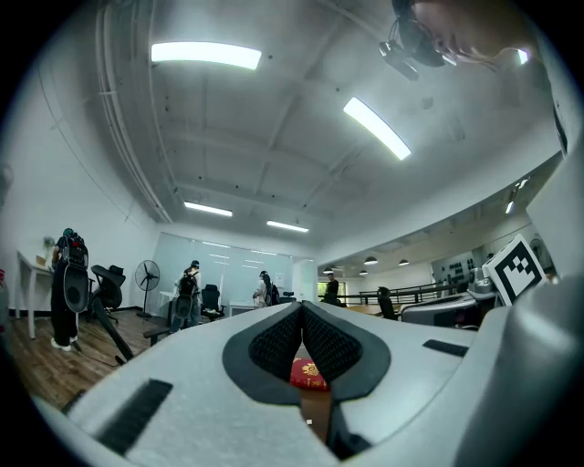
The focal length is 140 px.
Would you say the surface at (340, 149) sits under 100 centimetres away from the camera? Answer: No.
Can you tell me whether the surface at (382, 122) or the surface at (287, 191) is closer to the camera? Answer: The surface at (382, 122).
What is the depth value of the surface at (208, 308)? Round it. Spell it out. Answer: Two hundred eighty-seven centimetres.
What's the camera's distance to the surface at (251, 275)? Round it. Spell it out. Answer: Three hundred ninety-three centimetres.
Which sits in front relative to the camera, the surface at (380, 171) or the surface at (417, 219)? Answer: The surface at (417, 219).
what is distance between the surface at (382, 122) and the surface at (208, 308)
Round it. Spell it out. Answer: Four hundred seventy-seven centimetres.
